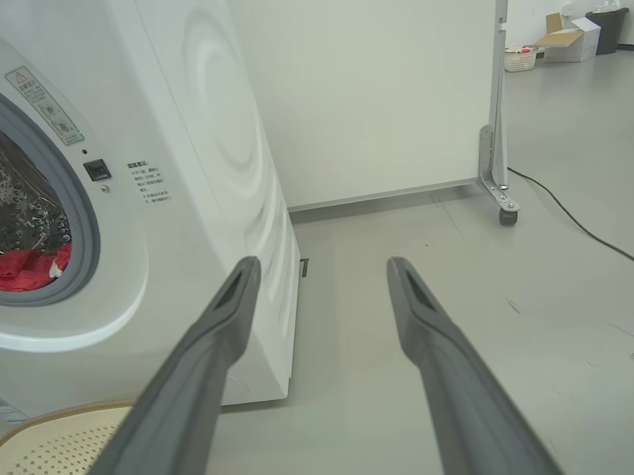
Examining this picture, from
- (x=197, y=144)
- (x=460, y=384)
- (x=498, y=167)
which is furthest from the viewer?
(x=498, y=167)

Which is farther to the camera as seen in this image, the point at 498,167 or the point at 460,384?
the point at 498,167

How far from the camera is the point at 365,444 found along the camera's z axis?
0.482 meters

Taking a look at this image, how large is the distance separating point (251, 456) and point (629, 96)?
2.178m

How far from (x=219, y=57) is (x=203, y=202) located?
0.285 metres

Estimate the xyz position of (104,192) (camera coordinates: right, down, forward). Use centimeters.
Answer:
(-23.7, -5.0, 35.6)

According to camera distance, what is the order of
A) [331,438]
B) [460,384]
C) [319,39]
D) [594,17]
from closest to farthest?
1. [460,384]
2. [331,438]
3. [319,39]
4. [594,17]

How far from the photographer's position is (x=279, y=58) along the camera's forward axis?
823 millimetres

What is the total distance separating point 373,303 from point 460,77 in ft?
2.016

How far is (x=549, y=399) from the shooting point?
48.1cm

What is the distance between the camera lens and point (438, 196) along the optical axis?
3.601ft

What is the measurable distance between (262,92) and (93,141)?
1.991 feet

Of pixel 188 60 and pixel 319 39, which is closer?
pixel 188 60

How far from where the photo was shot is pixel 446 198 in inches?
42.52

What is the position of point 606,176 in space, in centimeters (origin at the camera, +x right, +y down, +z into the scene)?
(88.2, -18.7, 99.1)

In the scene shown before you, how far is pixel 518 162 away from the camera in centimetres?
120.1

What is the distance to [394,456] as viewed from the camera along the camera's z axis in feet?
1.501

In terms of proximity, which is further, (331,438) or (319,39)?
(319,39)

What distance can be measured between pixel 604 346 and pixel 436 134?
63.2 centimetres

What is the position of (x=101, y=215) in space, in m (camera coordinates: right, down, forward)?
(-0.251, -0.026, 0.370)

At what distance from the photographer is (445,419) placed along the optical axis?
6.2 cm

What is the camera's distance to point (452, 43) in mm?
813

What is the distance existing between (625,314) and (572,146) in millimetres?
886
